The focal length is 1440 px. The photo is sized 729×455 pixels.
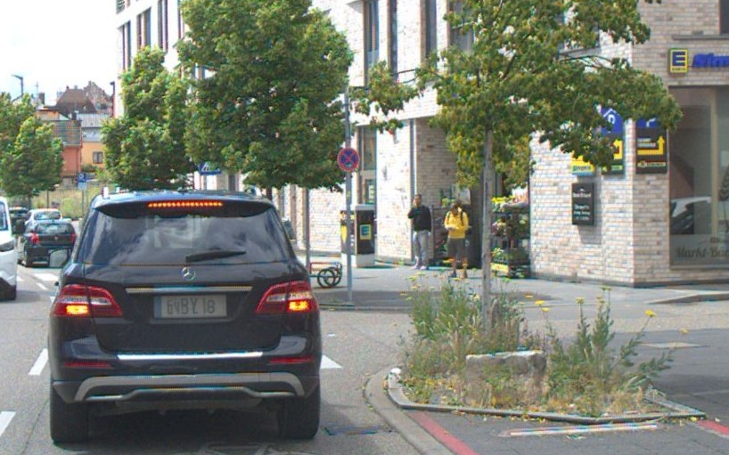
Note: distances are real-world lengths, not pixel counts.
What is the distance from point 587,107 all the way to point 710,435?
3609 mm

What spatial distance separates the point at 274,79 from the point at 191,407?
18.0 meters

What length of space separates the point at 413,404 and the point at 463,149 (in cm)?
379

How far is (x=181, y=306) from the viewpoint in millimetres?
9257

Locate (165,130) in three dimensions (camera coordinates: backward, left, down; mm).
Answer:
(-41953, 5849, -2725)

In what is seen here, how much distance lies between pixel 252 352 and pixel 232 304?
0.32 m

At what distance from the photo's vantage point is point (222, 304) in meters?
9.33

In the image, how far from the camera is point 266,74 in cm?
2675

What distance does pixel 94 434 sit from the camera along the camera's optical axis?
32.9 feet

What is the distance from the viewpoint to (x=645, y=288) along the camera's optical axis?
2717 centimetres

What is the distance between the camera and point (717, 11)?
27675mm

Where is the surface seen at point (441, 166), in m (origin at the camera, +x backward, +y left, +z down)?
(-37.48, -1.96, -1.48)

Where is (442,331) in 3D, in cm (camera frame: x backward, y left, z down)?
(-1517, -81, 104)

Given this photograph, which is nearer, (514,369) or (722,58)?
(514,369)

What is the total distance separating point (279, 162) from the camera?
26564mm

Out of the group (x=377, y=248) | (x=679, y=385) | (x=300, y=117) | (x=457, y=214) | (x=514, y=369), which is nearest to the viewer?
(x=514, y=369)

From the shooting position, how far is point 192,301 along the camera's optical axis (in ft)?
30.4

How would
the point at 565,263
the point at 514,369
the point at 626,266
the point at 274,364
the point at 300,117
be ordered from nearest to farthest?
the point at 274,364 → the point at 514,369 → the point at 300,117 → the point at 626,266 → the point at 565,263

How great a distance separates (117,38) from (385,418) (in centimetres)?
6782

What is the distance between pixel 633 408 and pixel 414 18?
88.1ft

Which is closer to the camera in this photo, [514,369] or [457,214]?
[514,369]

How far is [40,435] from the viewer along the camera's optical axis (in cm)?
1038
